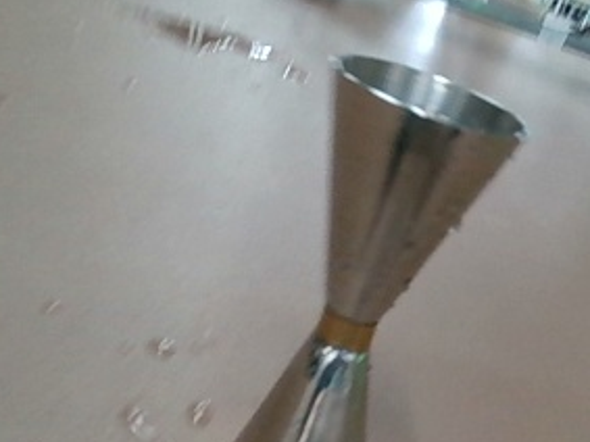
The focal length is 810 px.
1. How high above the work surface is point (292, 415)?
Its height is 2 cm.
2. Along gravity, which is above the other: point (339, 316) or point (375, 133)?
It's point (375, 133).
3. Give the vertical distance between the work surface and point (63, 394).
It's 0 cm up.
